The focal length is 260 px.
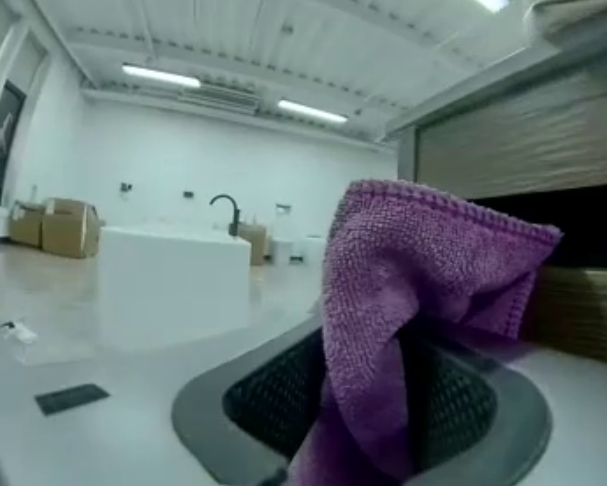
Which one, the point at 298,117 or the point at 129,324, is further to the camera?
the point at 298,117

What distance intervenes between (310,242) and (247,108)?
2.688 meters

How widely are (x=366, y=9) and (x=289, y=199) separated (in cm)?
369.0

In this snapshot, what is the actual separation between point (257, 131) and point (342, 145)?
1.788 meters

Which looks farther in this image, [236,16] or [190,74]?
[190,74]

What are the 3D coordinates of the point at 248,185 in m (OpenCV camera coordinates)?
(-1.042, -1.043, 4.994)

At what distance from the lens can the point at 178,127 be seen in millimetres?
4498

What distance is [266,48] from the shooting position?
114.74 inches

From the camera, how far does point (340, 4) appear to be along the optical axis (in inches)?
73.59

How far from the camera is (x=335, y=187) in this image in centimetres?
545.8

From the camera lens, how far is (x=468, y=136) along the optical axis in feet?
0.369

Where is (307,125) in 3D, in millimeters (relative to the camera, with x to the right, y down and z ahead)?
(10, -2202, 4778)

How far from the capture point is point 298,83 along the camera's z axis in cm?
352.6

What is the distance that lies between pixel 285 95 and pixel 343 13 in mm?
2201

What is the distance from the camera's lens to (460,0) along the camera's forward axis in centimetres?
155.6

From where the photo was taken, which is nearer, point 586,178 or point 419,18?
point 586,178

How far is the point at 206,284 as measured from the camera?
1356mm

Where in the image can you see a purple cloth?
(405, 284)
